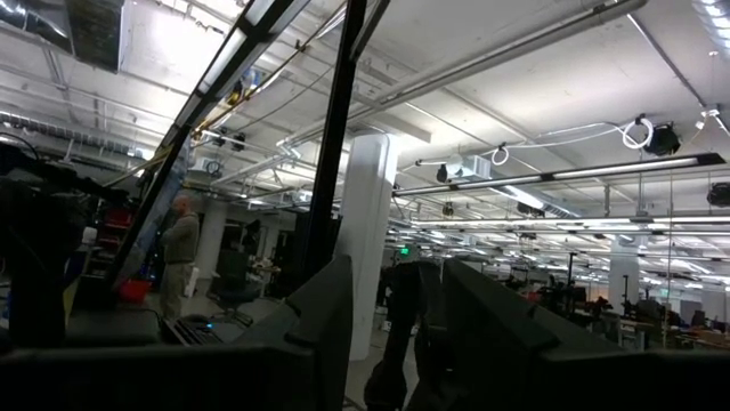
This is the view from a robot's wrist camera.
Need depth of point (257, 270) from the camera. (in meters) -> 4.6 m
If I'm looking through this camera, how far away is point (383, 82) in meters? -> 3.2 m
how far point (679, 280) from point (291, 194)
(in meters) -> 5.0 m
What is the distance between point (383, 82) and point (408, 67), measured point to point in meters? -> 0.3 m
